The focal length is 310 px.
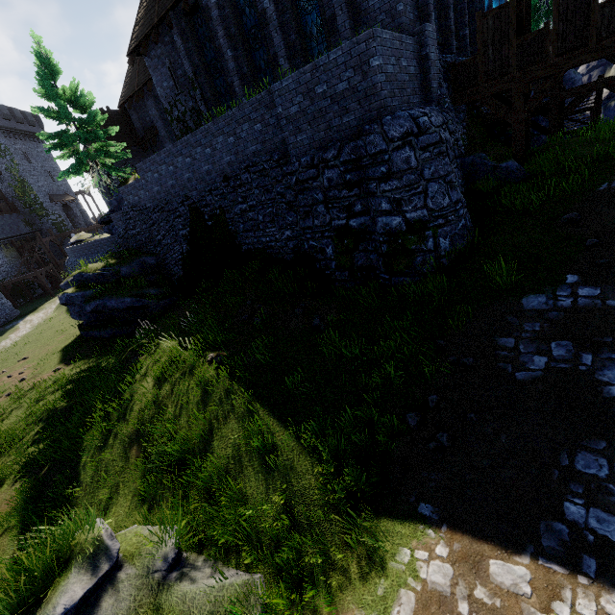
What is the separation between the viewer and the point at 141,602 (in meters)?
4.56

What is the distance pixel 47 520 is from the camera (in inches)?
270

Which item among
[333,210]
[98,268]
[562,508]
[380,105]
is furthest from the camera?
[98,268]

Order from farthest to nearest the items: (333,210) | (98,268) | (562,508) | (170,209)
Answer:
(98,268)
(170,209)
(333,210)
(562,508)

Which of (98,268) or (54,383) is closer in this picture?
(54,383)

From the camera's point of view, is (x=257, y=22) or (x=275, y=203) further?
(x=257, y=22)

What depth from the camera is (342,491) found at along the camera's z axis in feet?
18.0

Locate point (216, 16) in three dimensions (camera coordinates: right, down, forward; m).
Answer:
(-4.09, -13.08, 13.84)

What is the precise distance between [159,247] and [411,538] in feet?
59.8

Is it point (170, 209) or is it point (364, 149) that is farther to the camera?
point (170, 209)

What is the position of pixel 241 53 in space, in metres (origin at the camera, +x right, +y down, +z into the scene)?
(-3.03, -11.68, 14.13)

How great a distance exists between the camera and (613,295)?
5.50 metres

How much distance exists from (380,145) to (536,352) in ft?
19.9

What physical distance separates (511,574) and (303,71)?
37.6ft

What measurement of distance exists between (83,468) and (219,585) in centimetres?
554

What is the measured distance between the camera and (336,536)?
5031 mm

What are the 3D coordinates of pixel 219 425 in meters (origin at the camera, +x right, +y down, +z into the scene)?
(-2.06, 2.76, 7.20)

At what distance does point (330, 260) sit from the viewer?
10664 millimetres

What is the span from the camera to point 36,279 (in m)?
35.8

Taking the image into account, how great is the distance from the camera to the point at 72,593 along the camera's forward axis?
14.0 feet

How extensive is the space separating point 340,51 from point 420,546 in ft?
35.1

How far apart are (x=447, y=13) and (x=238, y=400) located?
17843 mm

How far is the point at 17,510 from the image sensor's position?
721cm
